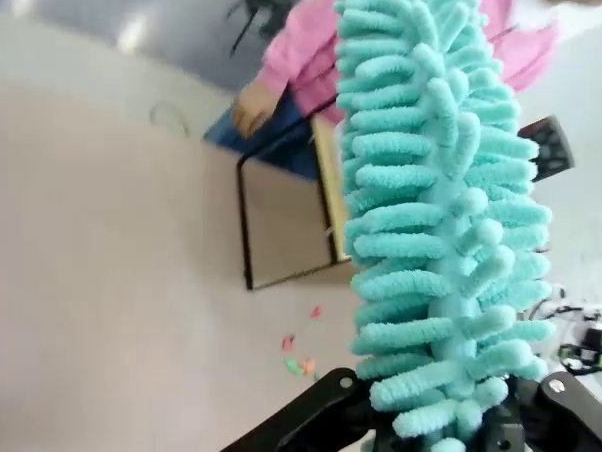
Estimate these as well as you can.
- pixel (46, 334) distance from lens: 0.320 metres
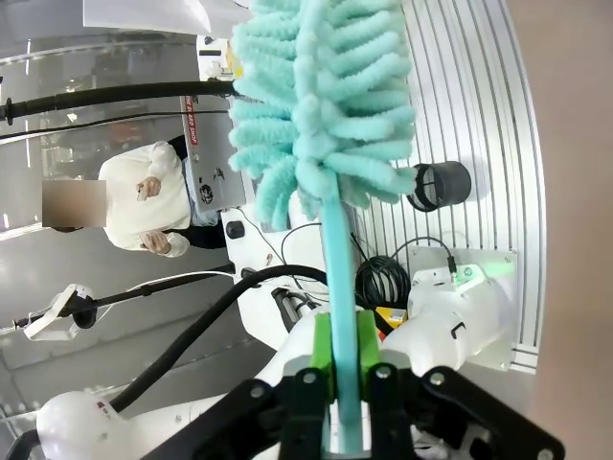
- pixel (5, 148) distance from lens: 1.608 metres
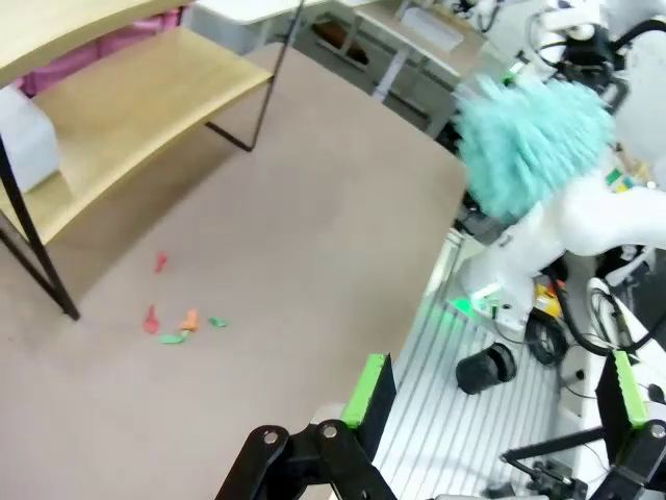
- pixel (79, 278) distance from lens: 0.416 metres
